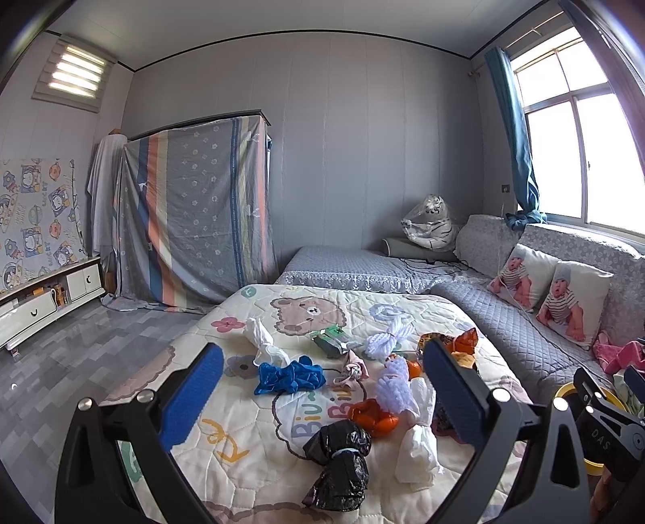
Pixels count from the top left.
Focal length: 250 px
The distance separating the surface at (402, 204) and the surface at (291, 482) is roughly 95.9 inches.
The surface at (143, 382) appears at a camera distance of 12.6 inches.
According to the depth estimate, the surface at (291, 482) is 7.9 inches from the camera.
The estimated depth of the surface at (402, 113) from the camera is 80.5 inches.
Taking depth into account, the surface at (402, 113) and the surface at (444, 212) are 43.7 inches apart.
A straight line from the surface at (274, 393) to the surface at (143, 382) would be 9.5 inches long.
